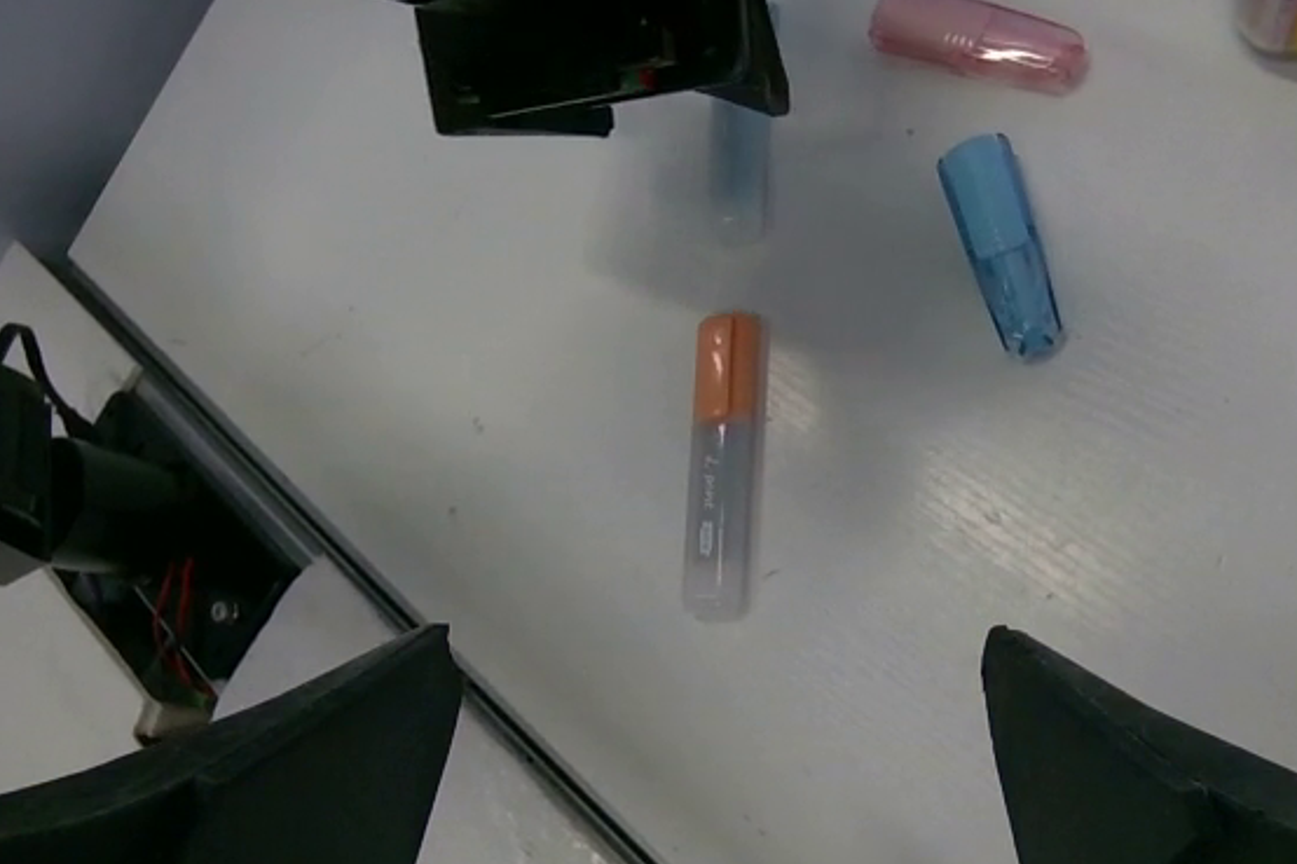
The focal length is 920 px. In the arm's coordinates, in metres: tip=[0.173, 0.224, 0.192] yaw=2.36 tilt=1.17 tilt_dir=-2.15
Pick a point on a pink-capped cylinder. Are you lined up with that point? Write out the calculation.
Pink-capped cylinder: at (958, 33)
Spot straight below the gripper: (971, 711)
Error right in the image ≈ 0.014 m
Error up in the image ≈ 0.247 m
Image right, in the arm's axes = (cos(yaw), sin(yaw)) = (cos(2.36), sin(2.36)) = (-0.710, 0.704)
Image up, in the arm's axes = (-sin(yaw), cos(yaw)) = (-0.704, -0.710)
Move = error right × image right + error up × image up = 0.014 × (-0.710, 0.704) + 0.247 × (-0.704, -0.710) = (-0.184, -0.166) m
Target = tip + move = (0.173, 0.224) + (-0.184, -0.166) = (-0.011, 0.058) m
Distance to move = √((-0.184)² + (-0.166)²) = 0.248 m
Lined up (within 0.02 m)? 0.248 ≥ 0.02, so no
